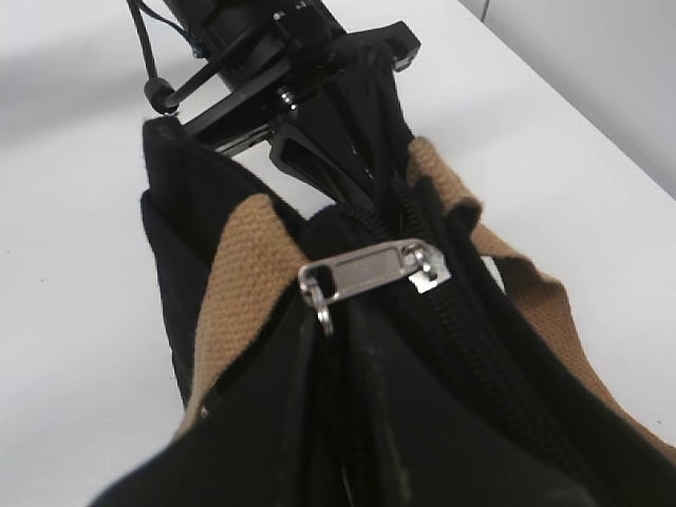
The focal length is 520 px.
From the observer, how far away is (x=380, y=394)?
0.08m

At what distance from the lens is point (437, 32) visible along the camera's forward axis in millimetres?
463

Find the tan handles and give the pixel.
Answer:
(238, 285)

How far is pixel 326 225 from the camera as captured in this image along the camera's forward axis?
0.12m

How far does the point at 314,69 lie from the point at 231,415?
0.598ft

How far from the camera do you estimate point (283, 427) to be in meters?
0.07

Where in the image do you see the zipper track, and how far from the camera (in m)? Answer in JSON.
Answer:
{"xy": [470, 319], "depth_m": 0.112}

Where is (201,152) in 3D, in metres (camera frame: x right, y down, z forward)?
(-0.037, -0.022, 0.138)

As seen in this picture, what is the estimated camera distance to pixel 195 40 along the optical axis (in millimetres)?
242

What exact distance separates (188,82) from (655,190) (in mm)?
320

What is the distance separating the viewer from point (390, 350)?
9.4cm

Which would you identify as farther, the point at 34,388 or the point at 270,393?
the point at 34,388

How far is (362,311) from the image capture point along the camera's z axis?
0.11 meters

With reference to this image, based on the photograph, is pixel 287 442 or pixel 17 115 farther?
pixel 17 115

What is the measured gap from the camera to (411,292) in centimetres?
11.4

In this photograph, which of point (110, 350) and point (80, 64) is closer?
point (110, 350)

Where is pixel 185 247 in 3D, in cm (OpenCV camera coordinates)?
(-4.6, 0.4, 15.5)

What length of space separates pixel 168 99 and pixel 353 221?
0.591 ft

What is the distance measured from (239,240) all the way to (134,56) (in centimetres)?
38.5
